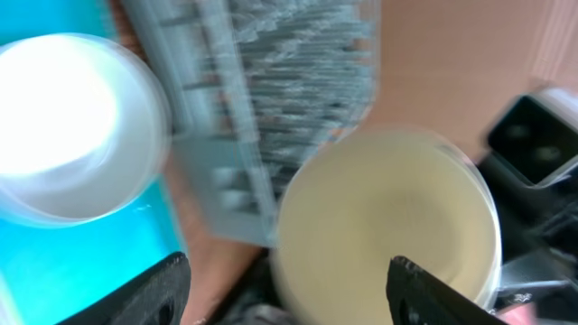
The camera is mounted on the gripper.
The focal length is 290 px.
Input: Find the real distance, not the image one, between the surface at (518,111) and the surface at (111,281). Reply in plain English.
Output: It comes to 340 mm.
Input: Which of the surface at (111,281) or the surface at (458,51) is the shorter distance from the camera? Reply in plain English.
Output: That's the surface at (111,281).
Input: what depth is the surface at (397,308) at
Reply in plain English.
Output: About 87 mm from the camera.
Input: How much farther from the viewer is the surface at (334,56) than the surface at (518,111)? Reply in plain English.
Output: Looks like 392 mm.
